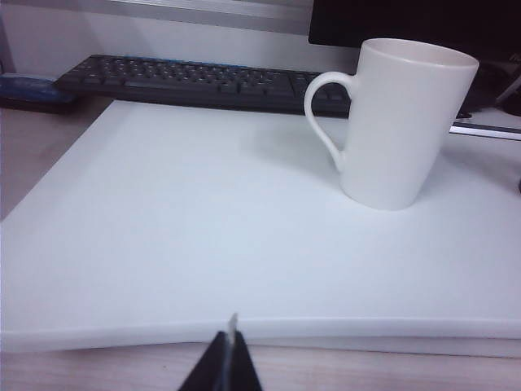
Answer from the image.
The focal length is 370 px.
Between the white cup and the image centre, which has the larger pixel x-coordinate, the centre or the object? Answer: The object.
If arms enter from the left and right edges of the photo and the nearer arm always does the grasp, should the left arm take the white cup? Answer: No.
